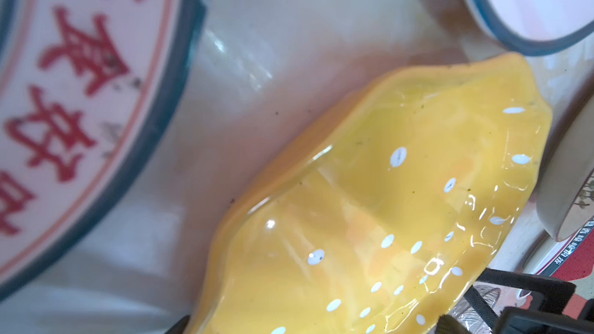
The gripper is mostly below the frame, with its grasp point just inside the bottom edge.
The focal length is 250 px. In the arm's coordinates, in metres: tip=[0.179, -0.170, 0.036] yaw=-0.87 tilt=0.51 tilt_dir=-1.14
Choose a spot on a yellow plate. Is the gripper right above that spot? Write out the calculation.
Yellow plate: pixel (304, 261)
Where the gripper would land: (288, 275)
Offset right in the image ~ 0.003 m
Offset up in the image ~ 0.019 m
Image right, in the arm's axes = (cos(yaw), sin(yaw)) = (cos(-0.87), sin(-0.87)) = (0.645, -0.764)
Image up, in the arm's axes = (-sin(yaw), cos(yaw)) = (0.764, 0.645)
Move = offset right * image right + offset up * image up = 0.003 * (0.645, -0.764) + 0.019 * (0.764, 0.645) = (0.016, 0.010) m
Target = tip + move = (0.179, -0.170) + (0.016, 0.010) = (0.195, -0.160) m
Length of the move = sqrt(0.016**2 + 0.010**2) = 0.019 m
Lined up (within 0.02 m)? 0.019 < 0.02, so yes
